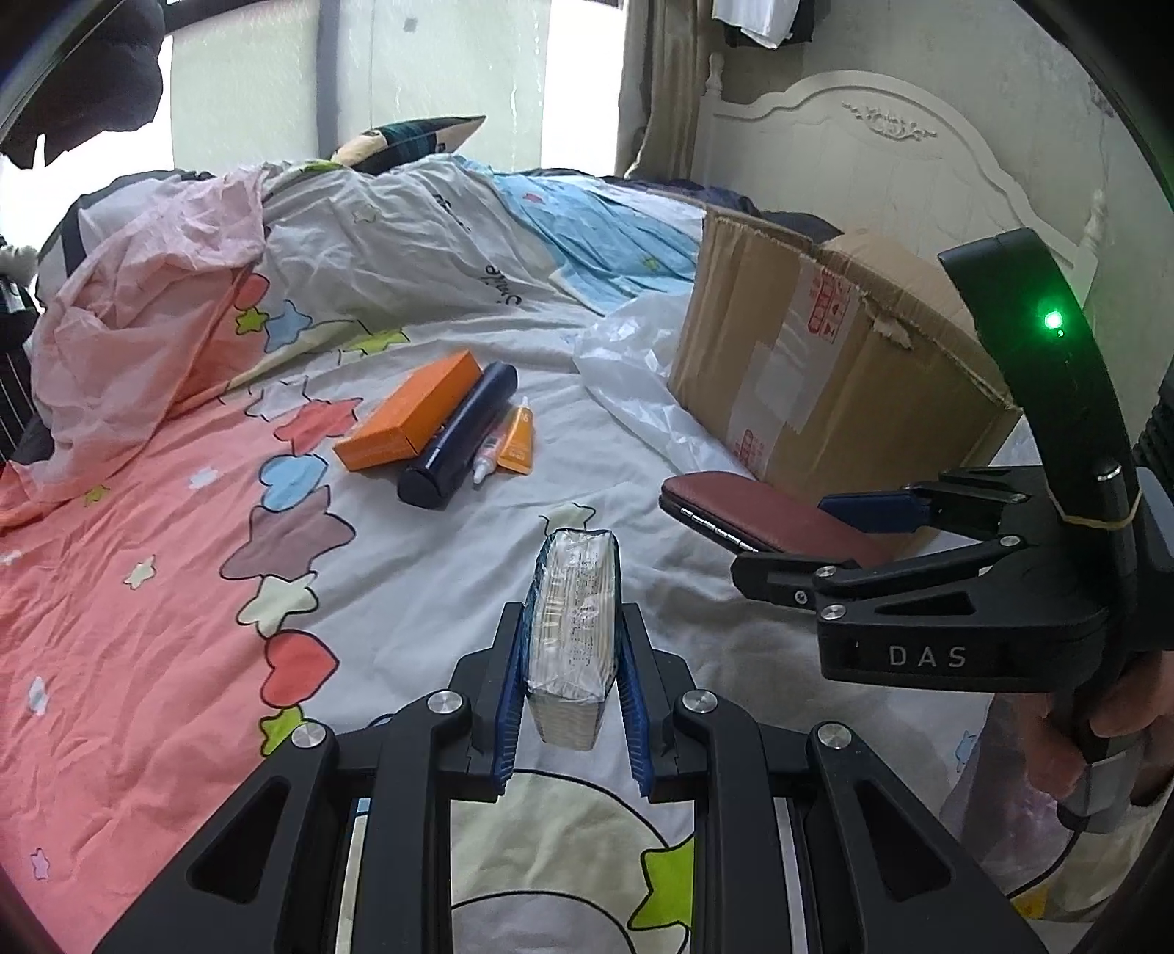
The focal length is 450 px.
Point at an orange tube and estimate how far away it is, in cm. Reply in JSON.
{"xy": [517, 444], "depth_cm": 31.3}
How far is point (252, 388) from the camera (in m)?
0.366
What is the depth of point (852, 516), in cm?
17.5
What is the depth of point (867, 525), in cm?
17.0
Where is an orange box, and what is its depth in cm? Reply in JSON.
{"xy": [412, 418], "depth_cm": 26.2}
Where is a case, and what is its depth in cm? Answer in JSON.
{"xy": [734, 505], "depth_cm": 18.2}
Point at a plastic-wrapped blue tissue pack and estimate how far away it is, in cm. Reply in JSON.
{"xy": [577, 609], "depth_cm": 10.1}
